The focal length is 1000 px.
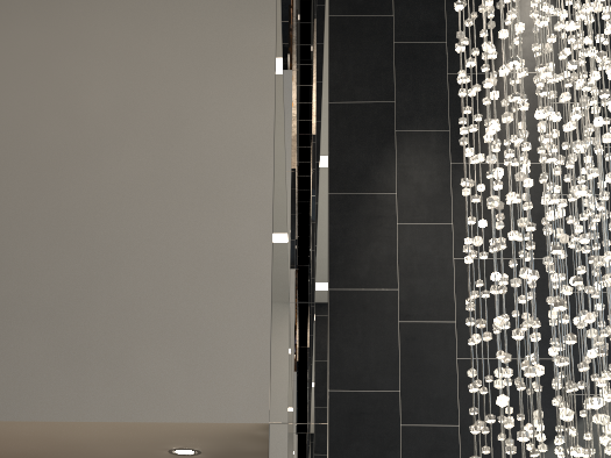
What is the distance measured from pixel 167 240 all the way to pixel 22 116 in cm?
113

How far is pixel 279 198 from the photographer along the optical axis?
5.57m

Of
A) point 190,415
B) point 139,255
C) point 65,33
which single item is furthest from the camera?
point 65,33

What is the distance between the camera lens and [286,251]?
5.44m

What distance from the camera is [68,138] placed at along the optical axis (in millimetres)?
5735

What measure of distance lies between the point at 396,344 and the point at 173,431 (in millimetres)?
1252

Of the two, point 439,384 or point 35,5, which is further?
point 35,5

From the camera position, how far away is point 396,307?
209 inches

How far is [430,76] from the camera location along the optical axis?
590 cm

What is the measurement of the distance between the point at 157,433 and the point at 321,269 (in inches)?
48.5

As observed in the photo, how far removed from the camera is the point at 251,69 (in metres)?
5.93

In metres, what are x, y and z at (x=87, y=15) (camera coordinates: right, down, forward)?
(-1.26, -1.21, 6.09)

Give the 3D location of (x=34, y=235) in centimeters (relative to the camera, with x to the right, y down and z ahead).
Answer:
(-147, 3, 548)

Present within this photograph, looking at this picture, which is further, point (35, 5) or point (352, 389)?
point (35, 5)

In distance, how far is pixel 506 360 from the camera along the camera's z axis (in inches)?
156

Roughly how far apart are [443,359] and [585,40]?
1629 mm

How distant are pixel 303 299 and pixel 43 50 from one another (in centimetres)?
214

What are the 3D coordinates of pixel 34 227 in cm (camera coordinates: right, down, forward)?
(-147, -1, 550)

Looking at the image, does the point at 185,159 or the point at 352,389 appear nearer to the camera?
the point at 352,389

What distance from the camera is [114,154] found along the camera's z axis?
5.69 metres

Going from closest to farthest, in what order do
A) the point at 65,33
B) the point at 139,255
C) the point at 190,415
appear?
the point at 190,415 → the point at 139,255 → the point at 65,33

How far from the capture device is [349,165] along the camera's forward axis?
5661 millimetres

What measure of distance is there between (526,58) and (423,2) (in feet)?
2.22
